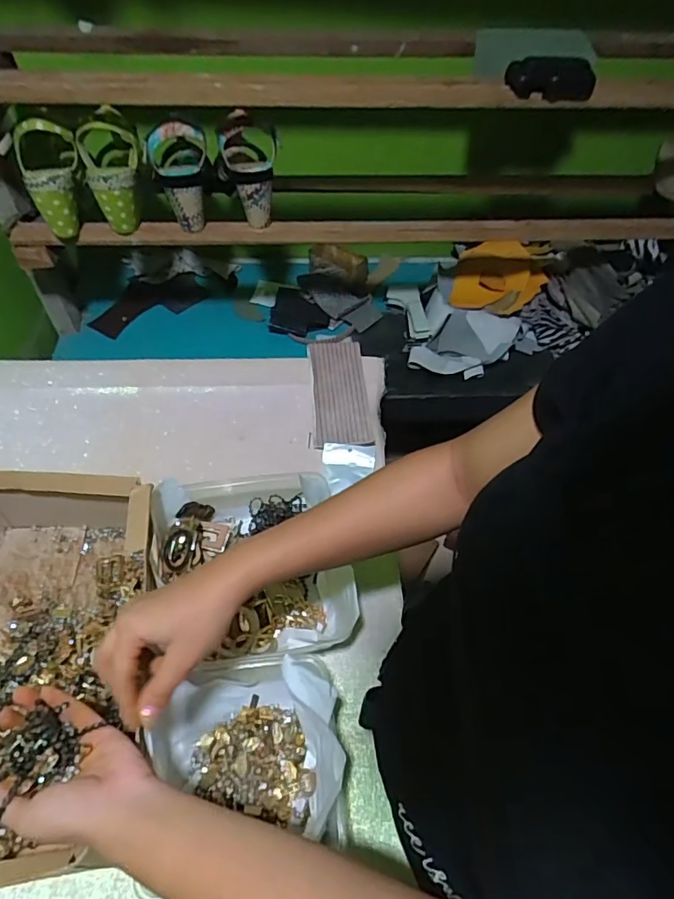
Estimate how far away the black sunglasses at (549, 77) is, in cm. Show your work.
Edge pixels: (503, 80), (596, 80)
Real span ≈ 11.9 cm
Apparent span = 596 − 503 = 93 px
Focal length ≈ 510 px
Depth = focal length × real span / apparent span = 510 × 11.9 / 93 = 65.3 cm
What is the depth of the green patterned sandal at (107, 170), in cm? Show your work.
Edge pixels: (101, 119), (131, 234)
Real span ≈ 16.5 cm
Apparent span = √((131 − 101)² + (234 − 119)²) = 119 px
Depth = focal length × real span / apparent span = 510 × 16.5 / 119 = 70.7 cm
